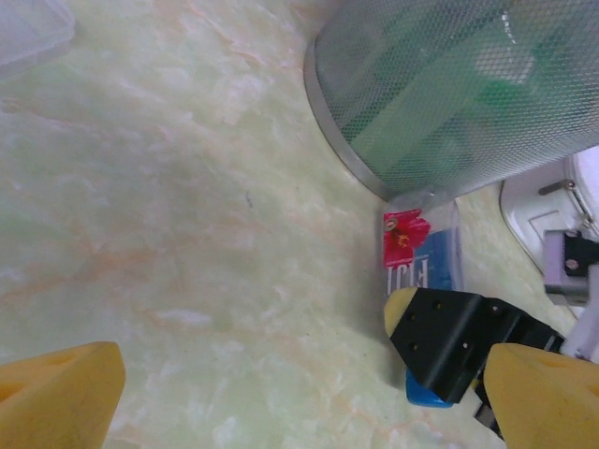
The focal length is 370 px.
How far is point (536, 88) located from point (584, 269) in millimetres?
108

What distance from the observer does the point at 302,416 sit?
0.710 feet

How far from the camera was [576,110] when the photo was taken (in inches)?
8.77

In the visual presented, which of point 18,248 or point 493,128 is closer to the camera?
point 18,248

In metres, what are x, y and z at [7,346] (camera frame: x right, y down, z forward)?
(-0.120, 0.050, 0.150)

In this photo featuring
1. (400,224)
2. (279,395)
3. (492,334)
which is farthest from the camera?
(400,224)

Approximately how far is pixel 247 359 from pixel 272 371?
0.018 meters

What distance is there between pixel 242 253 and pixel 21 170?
12.2 cm

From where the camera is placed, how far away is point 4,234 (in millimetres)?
162

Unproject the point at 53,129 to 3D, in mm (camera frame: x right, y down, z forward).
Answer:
(-128, -49, 190)

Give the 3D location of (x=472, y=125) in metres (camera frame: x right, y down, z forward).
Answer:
(0.117, -0.067, 0.249)

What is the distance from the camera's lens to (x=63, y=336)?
162 mm

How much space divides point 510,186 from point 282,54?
359 mm

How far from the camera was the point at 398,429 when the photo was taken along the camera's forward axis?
0.836 feet

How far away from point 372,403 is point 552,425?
0.659 feet

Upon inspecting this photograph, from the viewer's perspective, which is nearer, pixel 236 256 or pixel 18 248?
pixel 18 248

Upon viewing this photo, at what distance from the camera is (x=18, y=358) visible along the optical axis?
150 mm

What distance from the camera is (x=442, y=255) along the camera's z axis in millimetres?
273

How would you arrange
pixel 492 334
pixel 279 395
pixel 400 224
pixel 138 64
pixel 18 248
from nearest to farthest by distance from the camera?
pixel 18 248, pixel 492 334, pixel 279 395, pixel 138 64, pixel 400 224

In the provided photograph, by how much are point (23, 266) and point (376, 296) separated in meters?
0.226

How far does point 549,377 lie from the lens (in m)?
0.068

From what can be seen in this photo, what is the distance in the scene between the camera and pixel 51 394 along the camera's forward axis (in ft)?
0.232

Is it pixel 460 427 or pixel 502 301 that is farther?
pixel 460 427
